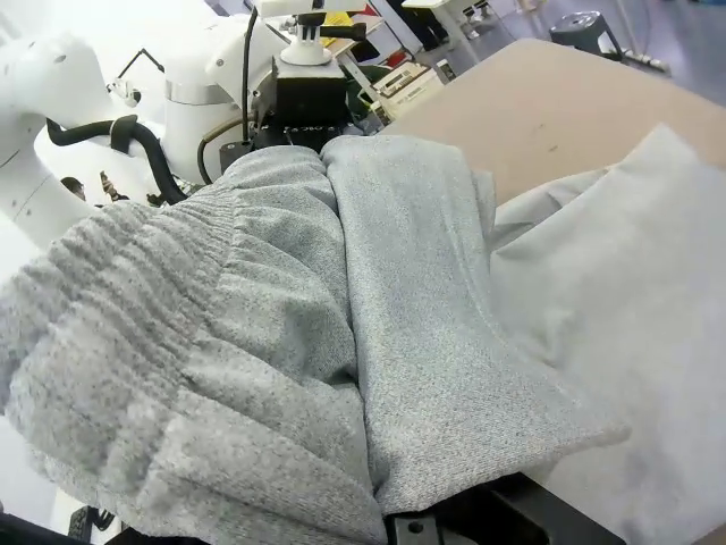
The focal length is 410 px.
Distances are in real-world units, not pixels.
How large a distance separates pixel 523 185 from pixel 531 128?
4.40 inches

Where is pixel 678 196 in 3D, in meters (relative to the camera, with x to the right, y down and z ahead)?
(0.272, -0.076, 0.279)

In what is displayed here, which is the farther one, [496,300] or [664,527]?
[496,300]

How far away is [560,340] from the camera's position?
0.286 metres

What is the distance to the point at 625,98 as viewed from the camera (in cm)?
38.9

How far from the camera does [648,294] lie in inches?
10.10

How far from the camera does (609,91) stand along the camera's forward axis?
0.414 meters

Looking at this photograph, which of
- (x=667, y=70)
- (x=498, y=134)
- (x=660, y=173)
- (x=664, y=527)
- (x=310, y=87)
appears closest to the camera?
(x=664, y=527)

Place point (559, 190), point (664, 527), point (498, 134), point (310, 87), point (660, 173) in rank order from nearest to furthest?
point (664, 527) < point (310, 87) < point (660, 173) < point (559, 190) < point (498, 134)

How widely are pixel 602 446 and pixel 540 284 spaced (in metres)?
0.151

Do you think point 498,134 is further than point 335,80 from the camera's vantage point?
Yes

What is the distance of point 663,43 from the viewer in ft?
5.314

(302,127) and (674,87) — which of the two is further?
(674,87)

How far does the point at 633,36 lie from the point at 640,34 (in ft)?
1.222

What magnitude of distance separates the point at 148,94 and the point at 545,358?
2602 mm

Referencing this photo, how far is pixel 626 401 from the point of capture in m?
0.225

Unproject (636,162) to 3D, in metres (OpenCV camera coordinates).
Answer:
(0.266, -0.118, 0.330)

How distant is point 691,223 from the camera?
0.259 m

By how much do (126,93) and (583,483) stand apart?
2.699 meters

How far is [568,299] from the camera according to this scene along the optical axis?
0.302m

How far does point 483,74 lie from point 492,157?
275mm

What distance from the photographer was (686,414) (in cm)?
19.1

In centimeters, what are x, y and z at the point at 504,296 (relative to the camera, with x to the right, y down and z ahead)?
(12.2, 1.1, 34.6)
